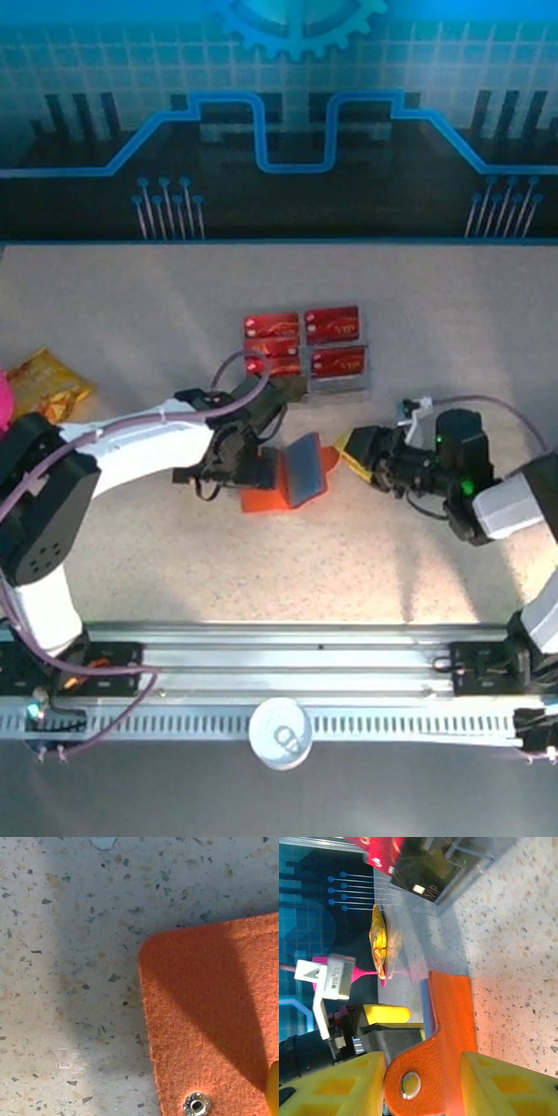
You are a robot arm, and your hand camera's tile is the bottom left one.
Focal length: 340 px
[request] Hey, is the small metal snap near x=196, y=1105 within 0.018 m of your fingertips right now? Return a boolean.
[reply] False
